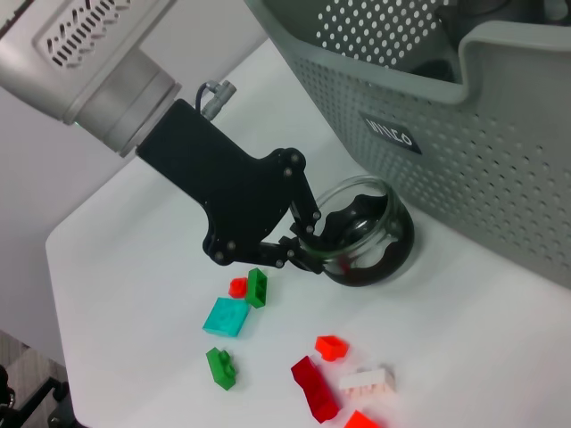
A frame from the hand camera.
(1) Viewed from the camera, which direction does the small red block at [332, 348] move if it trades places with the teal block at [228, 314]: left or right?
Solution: Left
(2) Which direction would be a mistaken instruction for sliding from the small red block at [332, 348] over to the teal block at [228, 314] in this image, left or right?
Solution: Right
